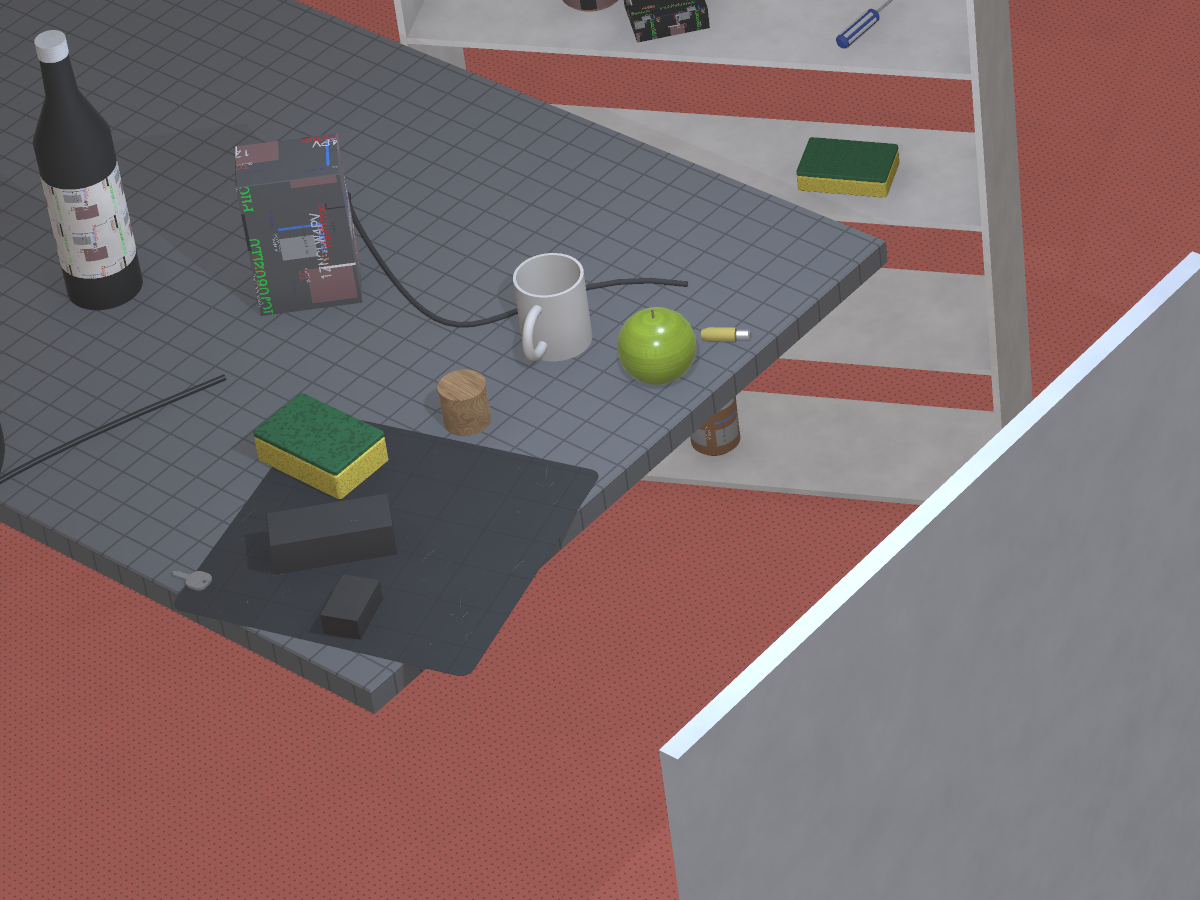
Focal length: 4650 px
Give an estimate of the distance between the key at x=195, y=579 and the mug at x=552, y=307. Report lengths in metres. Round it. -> approx. 0.4 m
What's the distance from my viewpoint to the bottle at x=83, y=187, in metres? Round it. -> approx. 4.5 m
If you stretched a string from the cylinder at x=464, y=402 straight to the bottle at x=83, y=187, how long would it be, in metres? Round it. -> approx. 0.4 m
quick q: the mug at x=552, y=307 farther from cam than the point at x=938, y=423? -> no
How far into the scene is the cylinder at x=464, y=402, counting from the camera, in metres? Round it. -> approx. 4.4 m
